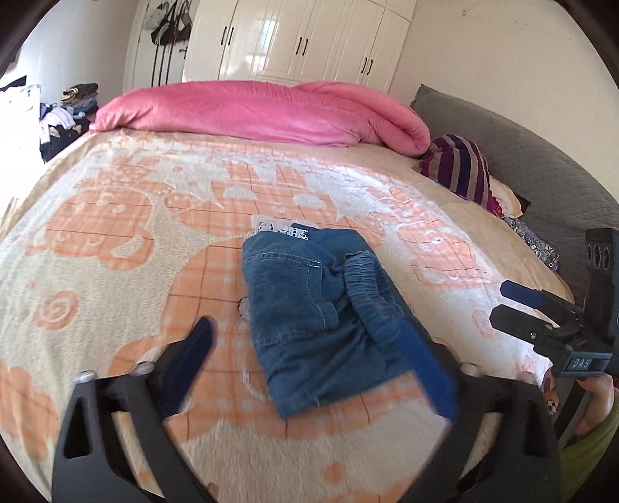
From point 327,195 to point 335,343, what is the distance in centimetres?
35.2

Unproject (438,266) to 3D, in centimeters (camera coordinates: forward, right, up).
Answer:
(38.1, 23.6, -2.1)

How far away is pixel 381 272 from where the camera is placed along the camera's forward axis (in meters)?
0.27

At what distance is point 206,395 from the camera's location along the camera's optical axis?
6.03 inches

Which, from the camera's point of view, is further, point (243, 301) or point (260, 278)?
point (243, 301)

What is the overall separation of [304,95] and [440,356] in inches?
47.15

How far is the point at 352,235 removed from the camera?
0.35 meters

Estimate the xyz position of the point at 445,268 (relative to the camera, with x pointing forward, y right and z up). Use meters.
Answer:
(0.380, 0.250, -0.024)

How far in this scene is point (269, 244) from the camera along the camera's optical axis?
0.25m

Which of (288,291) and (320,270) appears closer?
(288,291)

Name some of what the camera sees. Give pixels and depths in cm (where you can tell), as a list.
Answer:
- grey headboard (522, 155)
- patterned blanket (116, 252): 22.5 cm
- blue denim pants (310, 310): 19.2 cm
- rolled pink duvet (263, 112): 67.2 cm
- striped pillow (460, 170): 88.5 cm

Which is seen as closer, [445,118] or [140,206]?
[140,206]

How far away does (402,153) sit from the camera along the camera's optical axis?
115.9 cm

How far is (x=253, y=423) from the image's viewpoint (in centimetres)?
14.8

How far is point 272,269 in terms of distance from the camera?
0.716ft

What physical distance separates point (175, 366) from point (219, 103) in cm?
79.8

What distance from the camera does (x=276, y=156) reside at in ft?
1.92

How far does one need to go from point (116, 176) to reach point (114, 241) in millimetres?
220
